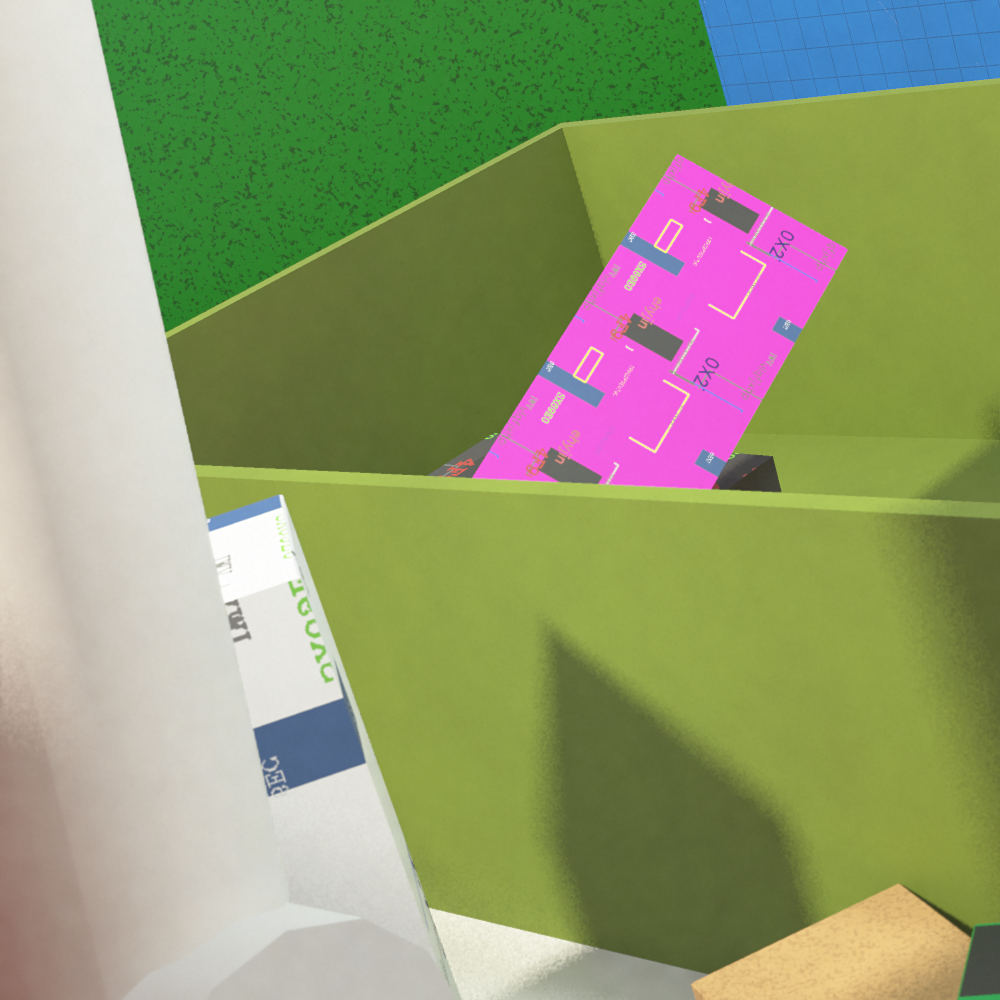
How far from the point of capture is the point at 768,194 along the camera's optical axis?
1.136 metres

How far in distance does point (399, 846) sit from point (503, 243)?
0.551 m

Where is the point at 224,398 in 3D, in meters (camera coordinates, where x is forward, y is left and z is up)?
(1.067, 0.122, 0.045)

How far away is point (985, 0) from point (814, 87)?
167 mm

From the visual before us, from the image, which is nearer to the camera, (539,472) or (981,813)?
(981,813)

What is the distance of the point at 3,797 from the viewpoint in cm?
47.4

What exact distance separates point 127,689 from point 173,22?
157.63 inches

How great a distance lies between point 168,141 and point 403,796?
3717 mm

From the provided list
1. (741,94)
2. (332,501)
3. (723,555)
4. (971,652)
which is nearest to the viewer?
(971,652)

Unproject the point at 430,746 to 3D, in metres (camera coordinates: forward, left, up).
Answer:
(0.820, 0.024, -0.084)

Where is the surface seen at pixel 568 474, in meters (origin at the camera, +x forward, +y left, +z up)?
(0.847, -0.024, 0.009)

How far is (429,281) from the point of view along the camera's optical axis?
3.771ft

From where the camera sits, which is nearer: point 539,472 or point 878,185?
point 539,472

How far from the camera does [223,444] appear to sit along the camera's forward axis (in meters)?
1.068

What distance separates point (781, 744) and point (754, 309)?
0.783 ft

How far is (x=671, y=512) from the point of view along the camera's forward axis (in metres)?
0.685

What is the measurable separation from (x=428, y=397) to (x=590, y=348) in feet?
0.949

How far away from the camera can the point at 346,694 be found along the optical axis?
0.671 meters

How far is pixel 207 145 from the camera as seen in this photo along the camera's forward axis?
4.423 metres

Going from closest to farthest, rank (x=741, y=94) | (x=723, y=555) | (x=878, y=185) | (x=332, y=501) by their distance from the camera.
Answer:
1. (x=723, y=555)
2. (x=332, y=501)
3. (x=878, y=185)
4. (x=741, y=94)

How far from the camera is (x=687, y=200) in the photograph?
90.6 cm

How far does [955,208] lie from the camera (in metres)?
1.066
